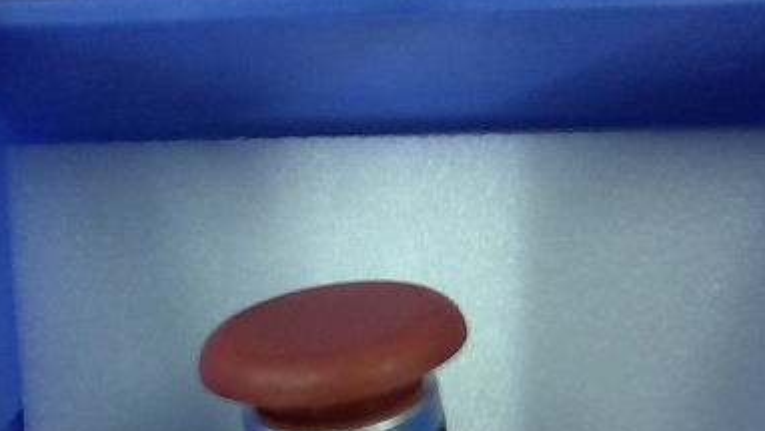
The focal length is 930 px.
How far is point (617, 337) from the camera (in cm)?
18.2
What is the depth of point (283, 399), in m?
0.138
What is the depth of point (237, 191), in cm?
18.0
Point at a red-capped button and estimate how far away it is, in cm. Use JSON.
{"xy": [335, 355], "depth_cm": 13.9}
